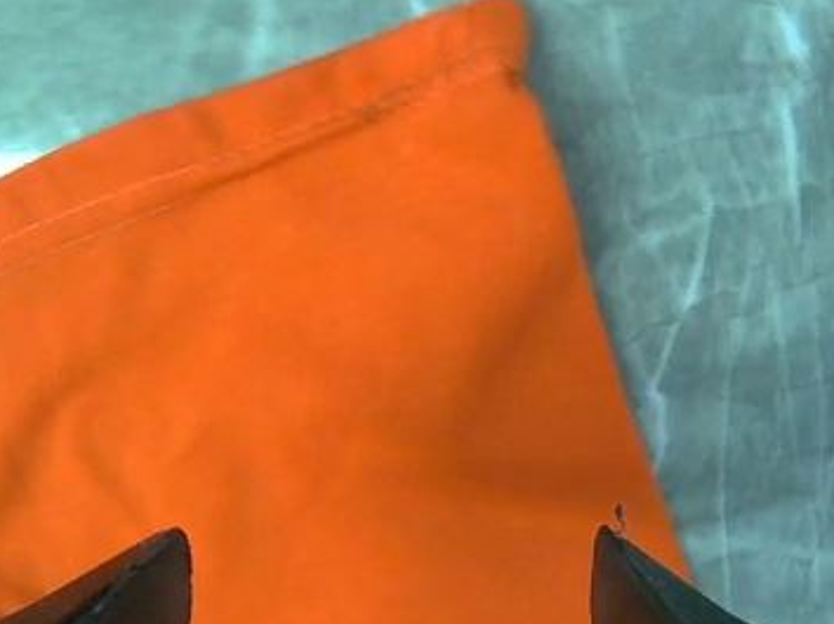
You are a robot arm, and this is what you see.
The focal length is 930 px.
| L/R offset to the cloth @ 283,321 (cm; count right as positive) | -2.3 |
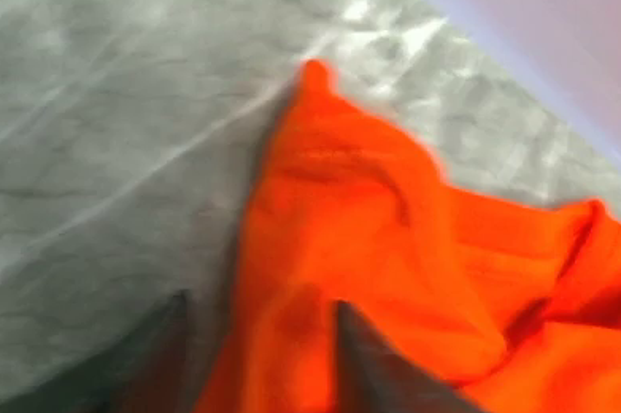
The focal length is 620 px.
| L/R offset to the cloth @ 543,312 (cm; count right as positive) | 10.5 |
